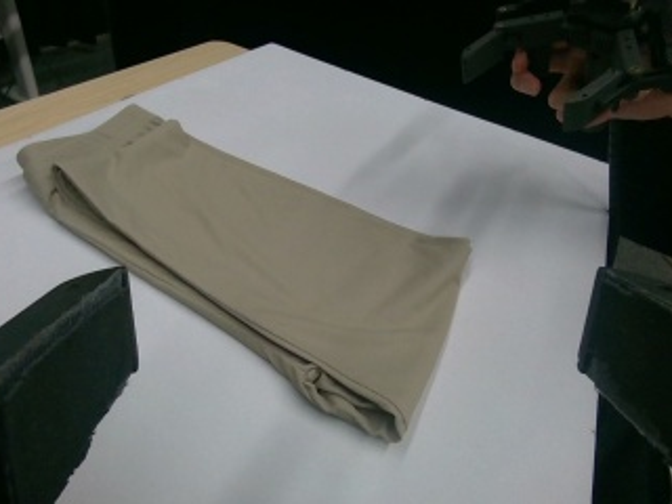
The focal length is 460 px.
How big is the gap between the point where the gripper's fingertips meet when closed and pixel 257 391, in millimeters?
174

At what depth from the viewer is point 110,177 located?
0.36 m

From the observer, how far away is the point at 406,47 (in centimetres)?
104.5

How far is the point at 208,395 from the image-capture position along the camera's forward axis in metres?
0.26

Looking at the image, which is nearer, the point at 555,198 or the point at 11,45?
the point at 555,198

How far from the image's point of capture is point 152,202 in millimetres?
356

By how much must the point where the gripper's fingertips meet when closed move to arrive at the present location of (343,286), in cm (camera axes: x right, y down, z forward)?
(0.0, 1.8, 21.8)

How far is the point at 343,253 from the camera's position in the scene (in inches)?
14.12

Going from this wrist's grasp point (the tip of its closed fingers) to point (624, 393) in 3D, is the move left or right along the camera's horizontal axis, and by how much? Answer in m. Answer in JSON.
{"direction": "right", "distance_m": 0.045}

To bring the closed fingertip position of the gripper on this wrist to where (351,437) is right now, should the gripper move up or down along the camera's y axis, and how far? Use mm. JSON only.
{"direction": "down", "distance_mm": 96}

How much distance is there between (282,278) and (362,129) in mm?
266

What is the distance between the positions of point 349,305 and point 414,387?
0.242 ft

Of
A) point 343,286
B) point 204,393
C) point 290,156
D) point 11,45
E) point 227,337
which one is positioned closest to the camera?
point 204,393

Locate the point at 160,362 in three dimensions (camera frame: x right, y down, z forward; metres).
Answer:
(-0.104, 0.065, 0.265)

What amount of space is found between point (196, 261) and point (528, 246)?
0.29 meters

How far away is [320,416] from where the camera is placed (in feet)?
0.85

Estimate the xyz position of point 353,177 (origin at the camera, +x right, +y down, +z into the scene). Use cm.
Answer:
(1.7, -7.3, 44.8)

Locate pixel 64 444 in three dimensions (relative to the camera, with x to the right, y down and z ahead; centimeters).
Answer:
(-3.9, 2.8, 6.3)

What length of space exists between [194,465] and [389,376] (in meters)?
0.12

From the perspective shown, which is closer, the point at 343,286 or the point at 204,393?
the point at 204,393

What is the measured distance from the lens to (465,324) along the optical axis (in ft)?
1.10

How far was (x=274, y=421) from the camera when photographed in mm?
253

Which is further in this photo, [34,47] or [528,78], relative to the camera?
[34,47]

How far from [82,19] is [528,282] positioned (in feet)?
8.24

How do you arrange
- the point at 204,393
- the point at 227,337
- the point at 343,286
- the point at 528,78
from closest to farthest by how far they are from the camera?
the point at 204,393, the point at 227,337, the point at 343,286, the point at 528,78

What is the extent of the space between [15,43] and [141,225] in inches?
65.31

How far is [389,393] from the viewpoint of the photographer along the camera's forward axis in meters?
0.27
